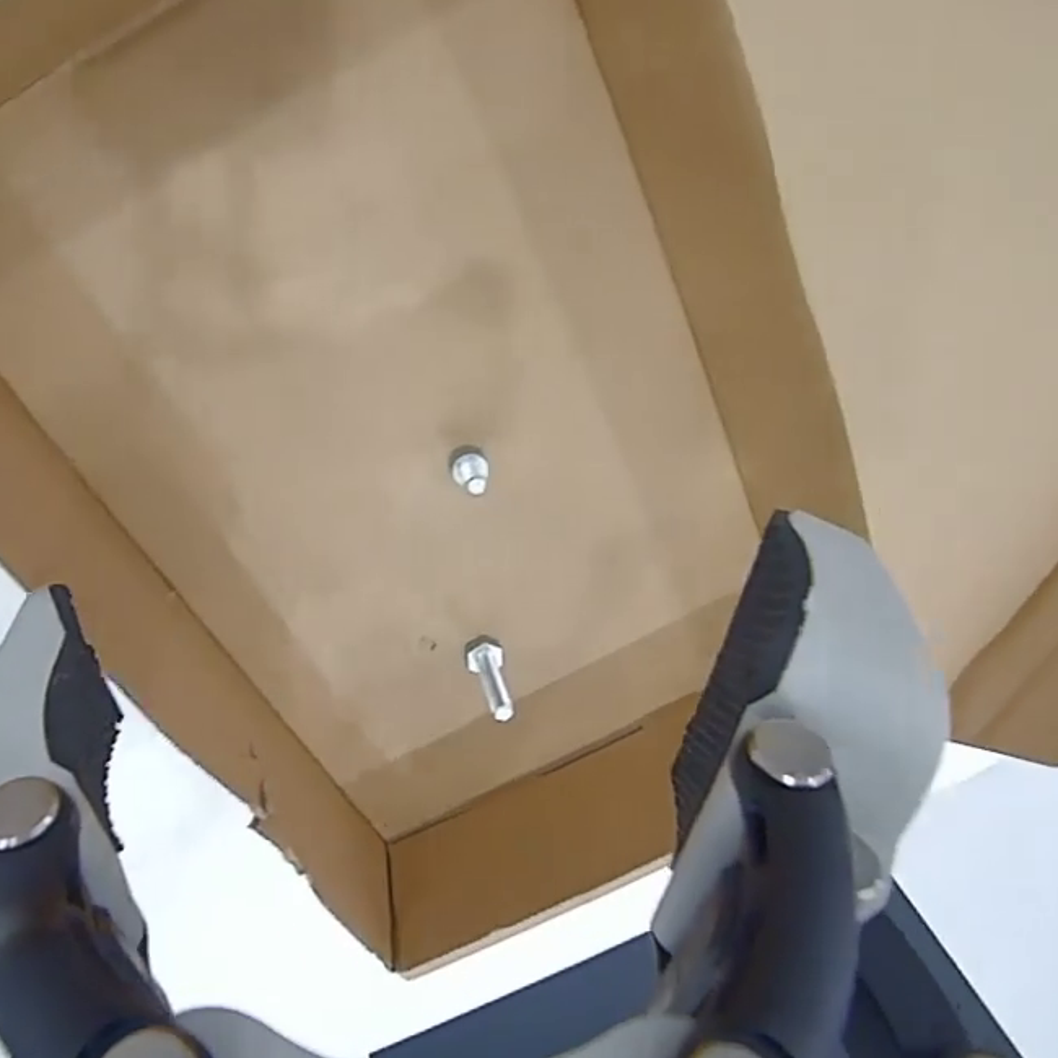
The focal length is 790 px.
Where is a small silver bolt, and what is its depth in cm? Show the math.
Pixel: (484, 655)
Edges: (478, 638), (505, 720)
Span in the image = √((505 - 478)² + (720 - 638)²) = 86 px
Real span ≈ 3.4 cm
Distance from the camera = focal length × real span / span in the image = 790 × 3.4 / 86 = 31.2 cm
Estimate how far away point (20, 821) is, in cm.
8.2
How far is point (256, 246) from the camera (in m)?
0.233
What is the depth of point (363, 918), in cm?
29.9
